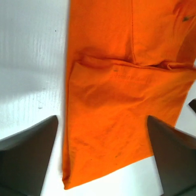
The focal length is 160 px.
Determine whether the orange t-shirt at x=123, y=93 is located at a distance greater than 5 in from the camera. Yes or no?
yes

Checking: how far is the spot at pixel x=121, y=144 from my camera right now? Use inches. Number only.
9.8

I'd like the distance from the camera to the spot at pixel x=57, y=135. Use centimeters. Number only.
20.1

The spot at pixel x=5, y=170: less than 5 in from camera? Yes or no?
yes

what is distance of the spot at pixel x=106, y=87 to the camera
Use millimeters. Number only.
195

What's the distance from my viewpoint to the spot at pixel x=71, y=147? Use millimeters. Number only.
209

